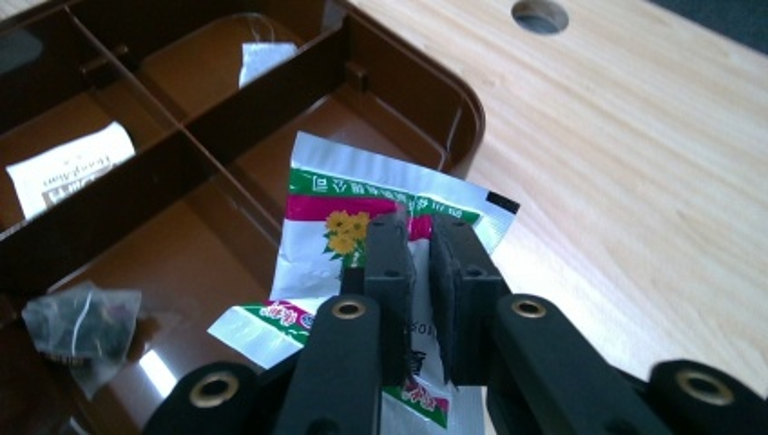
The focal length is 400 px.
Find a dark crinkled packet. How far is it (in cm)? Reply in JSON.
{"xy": [82, 327], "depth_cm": 18.0}
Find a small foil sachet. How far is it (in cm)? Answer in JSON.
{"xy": [381, 205], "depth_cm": 10.7}
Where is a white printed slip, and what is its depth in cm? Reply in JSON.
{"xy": [69, 167], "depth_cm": 24.6}
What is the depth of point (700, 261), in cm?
24.3
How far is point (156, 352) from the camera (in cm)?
20.5
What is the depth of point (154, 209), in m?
0.236
